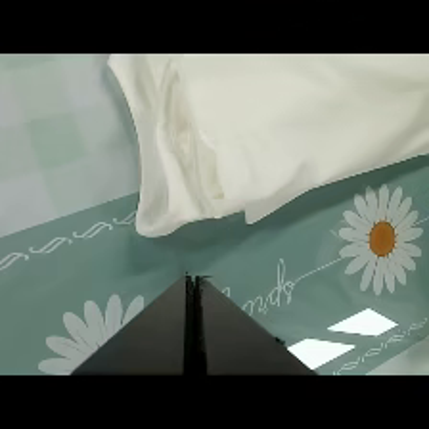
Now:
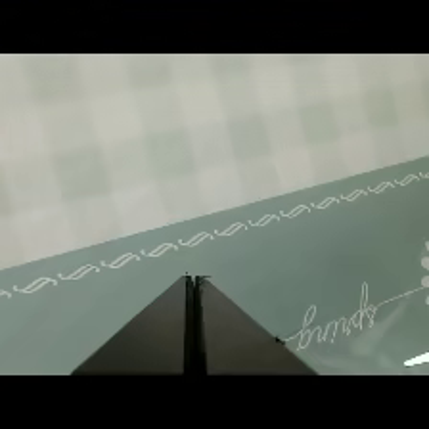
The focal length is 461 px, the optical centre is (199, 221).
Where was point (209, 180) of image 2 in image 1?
[104, 166]
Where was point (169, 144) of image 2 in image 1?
[54, 129]
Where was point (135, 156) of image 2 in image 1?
[15, 145]
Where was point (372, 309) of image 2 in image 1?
[290, 285]
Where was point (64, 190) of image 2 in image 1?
out of view
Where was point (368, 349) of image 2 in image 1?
[287, 325]
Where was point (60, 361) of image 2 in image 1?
out of view
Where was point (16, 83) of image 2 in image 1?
out of view
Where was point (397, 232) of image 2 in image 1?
[312, 205]
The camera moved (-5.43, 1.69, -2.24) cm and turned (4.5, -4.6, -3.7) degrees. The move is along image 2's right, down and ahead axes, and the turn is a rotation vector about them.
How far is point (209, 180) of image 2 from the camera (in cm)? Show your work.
Match in image 1: (104, 166)
Lens distortion: small
Without the rotation = (104, 166) rotated by (-4.5, 4.6, 3.7) degrees = (145, 198)
Parallax in x = 145 - 209 = -64 px
Pixels from centre = 145 - 199 = -54 px
Depth = (focal length × move right - pixels from centre × move ahead) / parallax = (461 × (-5.43) - (-54) × (-2.24)) / (-64) = (-2503.23 - 120.96) / (-64) = -2624.19 / (-64) = 41.0 cm
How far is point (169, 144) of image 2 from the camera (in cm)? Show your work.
Match in image 1: (54, 129)
Lens distortion: small
Without the rotation = (54, 129) rotated by (-4.5, 4.6, 3.7) degrees = (100, 160)
Parallax in x = 100 - 169 = -69 px
Pixels from centre = 100 - 199 = -99 px
Depth = (focal length × move right - pixels from centre × move ahead) / parallax = (461 × (-5.43) - (-99) × (-2.24)) / (-69) = (-2503.23 - 221.76) / (-69) = -2724.99 / (-69) = 39.5 cm
